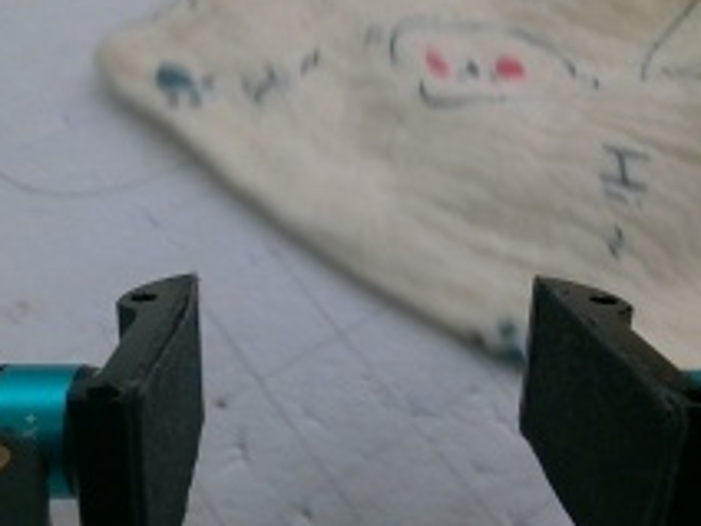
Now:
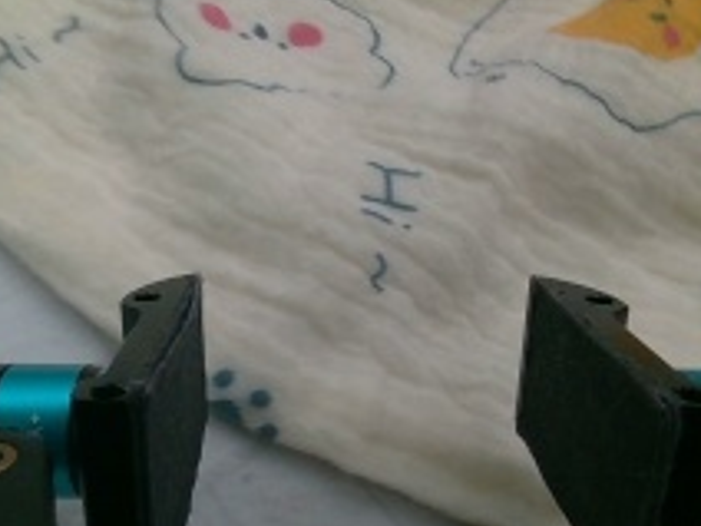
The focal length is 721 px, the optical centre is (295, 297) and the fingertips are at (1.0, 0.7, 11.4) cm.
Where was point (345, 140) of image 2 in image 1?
[580, 126]
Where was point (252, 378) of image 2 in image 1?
[526, 323]
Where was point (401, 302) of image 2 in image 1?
[635, 267]
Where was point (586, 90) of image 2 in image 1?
out of view
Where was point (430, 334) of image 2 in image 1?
[658, 293]
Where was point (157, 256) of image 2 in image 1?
[432, 236]
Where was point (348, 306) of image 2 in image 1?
[594, 270]
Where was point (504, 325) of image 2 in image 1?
out of view
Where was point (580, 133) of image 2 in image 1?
out of view
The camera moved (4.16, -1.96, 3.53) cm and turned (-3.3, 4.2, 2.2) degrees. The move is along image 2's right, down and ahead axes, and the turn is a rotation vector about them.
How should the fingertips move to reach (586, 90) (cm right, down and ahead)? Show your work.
Match in image 1: out of view, so can't triangulate
Depth ≈ 16.4 cm
Right of the camera = (x − centre x) × depth / focal length = (586 − 295) × 16.4 / 721 = 6.6 cm
Down from the camera = (y − centre y) × depth / focal length = (90 − 297) × 16.4 / 721 = -4.7 cm
From the fingertips = (right, down, depth) − fingertips = (6.6, -4.7, 16.4) − (1.0, 0.7, 11.4) = (5.6, -5.4, 5.0) cm
Between the fingers? no
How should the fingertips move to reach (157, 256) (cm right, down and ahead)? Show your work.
Match in image 1: (432, 236)
Lens distortion: small
Corrected for the turn = (432, 236) rotated by (3.3, -4.2, -2.2) degrees = (375, 191)
Parallax in x = 375 − 157 = 218 px
Pixels from centre = 375 − 295 = 80 px
Depth = (focal length × move right − pixels from centre × move ahead) / parallax = (721 × 4.16 − 80 × 3.53) / 218 = (2999.36 − 282.4) / 218 = 2716.96 / 218 = 12.5 cm
Right of the camera = (x − centre x) × depth / focal length = (157 − 295) × 12.5 / 721 = -2.4 cm
Down from the camera = (y − centre y) × depth / focal length = (256 − 297) × 12.5 / 721 = -0.7 cm
From the fingertips = (right, down, depth) − fingertips = (-2.4, -0.7, 12.5) − (1.0, 0.7, 11.4) = (-3.4, -1.4, 1.1) cm
Between the fingers? no
